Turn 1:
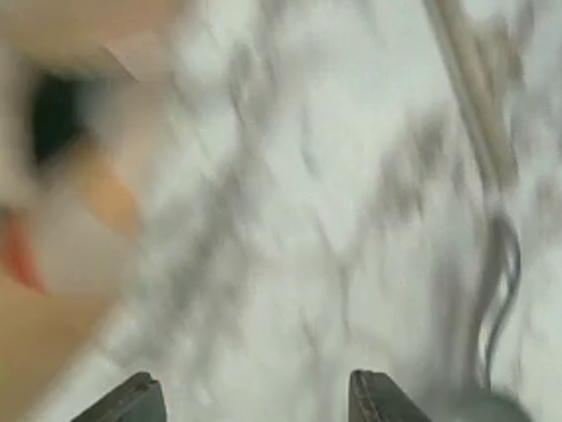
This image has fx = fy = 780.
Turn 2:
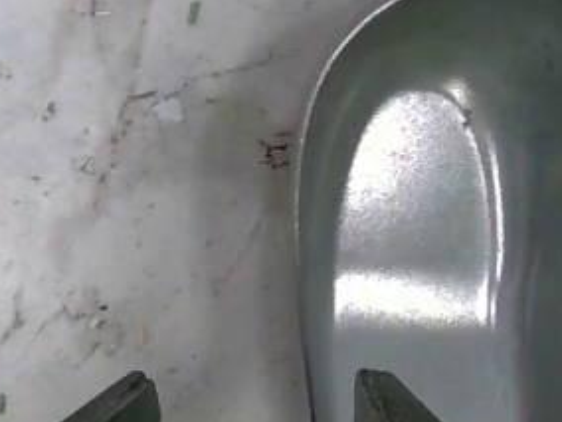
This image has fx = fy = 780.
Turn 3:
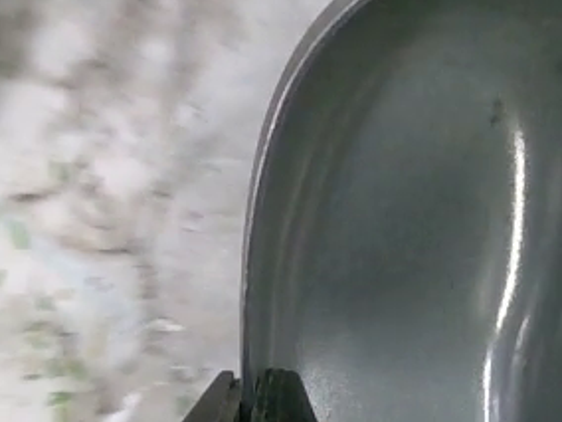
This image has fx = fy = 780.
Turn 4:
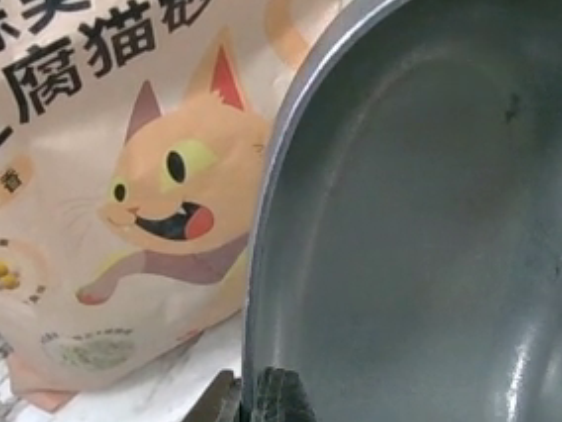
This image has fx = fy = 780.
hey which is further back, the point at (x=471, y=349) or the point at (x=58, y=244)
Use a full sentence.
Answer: Of the two, the point at (x=471, y=349) and the point at (x=58, y=244), the farther is the point at (x=58, y=244).
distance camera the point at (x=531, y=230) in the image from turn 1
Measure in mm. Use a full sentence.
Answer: The distance between the lens and the point at (x=531, y=230) in the image from turn 1 is 476 millimetres.
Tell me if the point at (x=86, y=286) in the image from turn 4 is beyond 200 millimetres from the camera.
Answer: yes
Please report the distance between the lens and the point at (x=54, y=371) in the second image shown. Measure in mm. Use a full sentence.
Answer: The point at (x=54, y=371) in the second image shown has a depth from the camera of 180 millimetres.
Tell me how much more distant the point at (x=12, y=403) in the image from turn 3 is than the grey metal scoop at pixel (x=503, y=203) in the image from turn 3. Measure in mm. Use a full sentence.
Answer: The point at (x=12, y=403) in the image from turn 3 sits deeper in the scene than the grey metal scoop at pixel (x=503, y=203) in the image from turn 3, by 102 millimetres.
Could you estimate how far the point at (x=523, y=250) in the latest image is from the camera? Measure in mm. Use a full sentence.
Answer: By my estimate, the point at (x=523, y=250) in the latest image is 160 millimetres from the camera.
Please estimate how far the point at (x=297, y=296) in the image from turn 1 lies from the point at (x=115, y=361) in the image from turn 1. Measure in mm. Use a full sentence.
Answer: distance from the point at (x=297, y=296) in the image from turn 1 to the point at (x=115, y=361) in the image from turn 1 is roughly 98 millimetres
